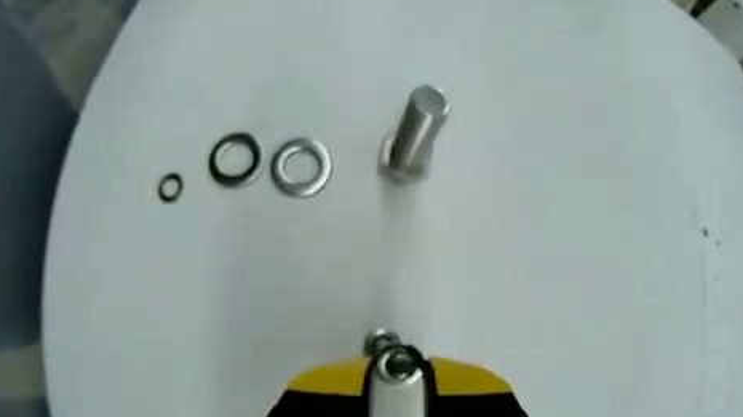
Input: What width must the gripper clear to close on one of the loose washers? [cm]
Output: 3.6
Input: What's the camera's distance to the loose washers? [cm]
Output: 19.1
Input: Please report the distance between the lens and the small washer. [cm]
Output: 11.7
Input: So how far away from us is the large bolt in this picture? [cm]
Output: 15.2
